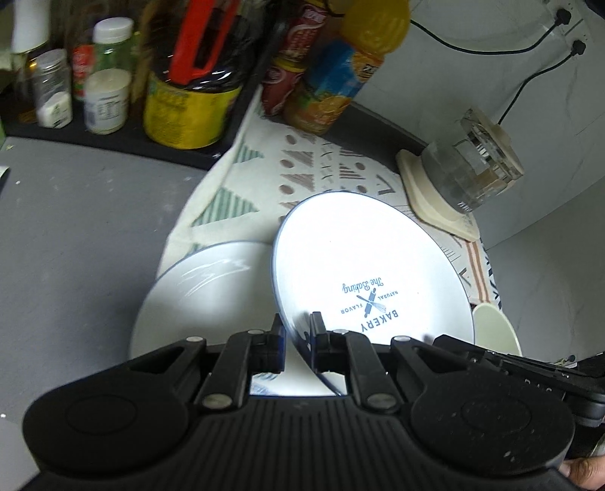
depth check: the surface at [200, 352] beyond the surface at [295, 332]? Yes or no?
no
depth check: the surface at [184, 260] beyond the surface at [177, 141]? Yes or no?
no
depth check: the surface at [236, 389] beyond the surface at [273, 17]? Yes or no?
no
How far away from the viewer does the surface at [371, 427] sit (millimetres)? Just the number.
51
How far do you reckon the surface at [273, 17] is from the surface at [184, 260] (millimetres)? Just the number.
213
